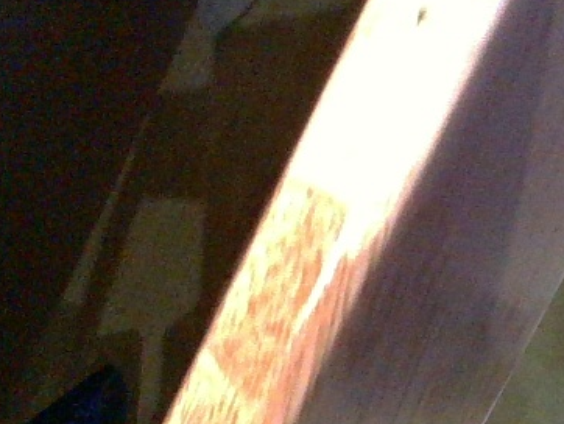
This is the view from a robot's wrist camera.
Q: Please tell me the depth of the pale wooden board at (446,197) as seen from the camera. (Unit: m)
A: 0.075
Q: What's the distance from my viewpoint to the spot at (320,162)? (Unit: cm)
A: 7.6
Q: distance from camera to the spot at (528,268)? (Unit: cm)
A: 9.0
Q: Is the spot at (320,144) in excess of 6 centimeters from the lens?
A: yes
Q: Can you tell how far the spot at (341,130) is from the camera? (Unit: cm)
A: 7.5
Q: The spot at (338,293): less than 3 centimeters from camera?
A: no
